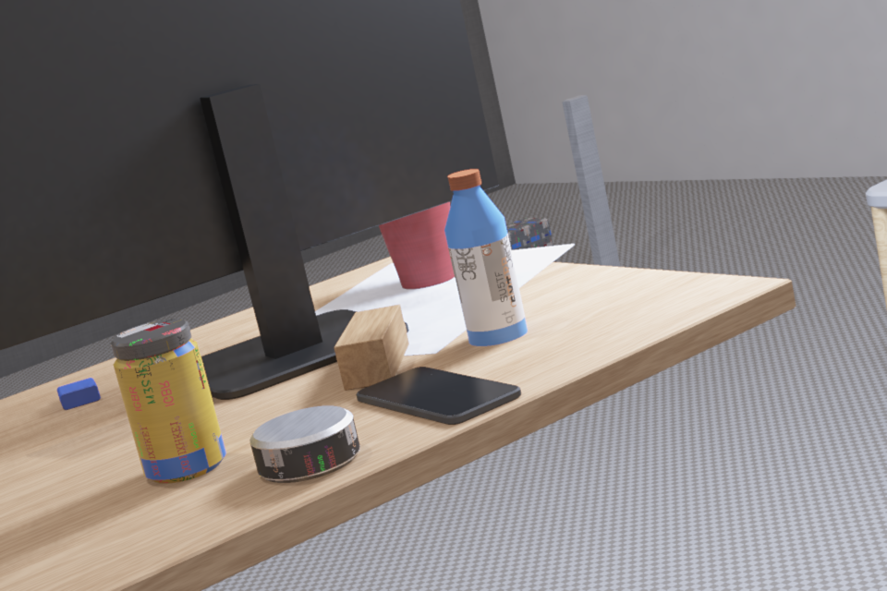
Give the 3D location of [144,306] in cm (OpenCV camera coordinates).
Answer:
(-99.8, 3.5, 507.9)

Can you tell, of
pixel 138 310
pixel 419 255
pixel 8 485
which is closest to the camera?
pixel 8 485

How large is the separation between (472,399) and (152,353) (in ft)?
0.873

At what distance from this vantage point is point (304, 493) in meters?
1.164

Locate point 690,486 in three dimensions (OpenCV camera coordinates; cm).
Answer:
(44.5, 34.4, 274.1)

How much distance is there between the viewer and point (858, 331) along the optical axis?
338.8 cm

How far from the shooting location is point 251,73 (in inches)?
59.90

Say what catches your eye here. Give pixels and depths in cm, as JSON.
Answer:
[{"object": "jar", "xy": [167, 401], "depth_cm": 123.4}, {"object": "cup", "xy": [419, 247], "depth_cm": 172.3}]

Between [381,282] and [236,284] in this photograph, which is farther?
[236,284]

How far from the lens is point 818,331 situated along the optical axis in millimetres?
3444

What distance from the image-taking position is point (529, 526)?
8.923 ft

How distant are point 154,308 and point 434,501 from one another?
2.393 metres

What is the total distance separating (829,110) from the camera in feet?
16.108

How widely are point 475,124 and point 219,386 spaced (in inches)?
16.47

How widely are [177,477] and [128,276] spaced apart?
0.293 meters

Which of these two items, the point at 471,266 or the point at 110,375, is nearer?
the point at 471,266

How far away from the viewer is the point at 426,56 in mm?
1626

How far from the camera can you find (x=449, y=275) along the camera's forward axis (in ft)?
5.738
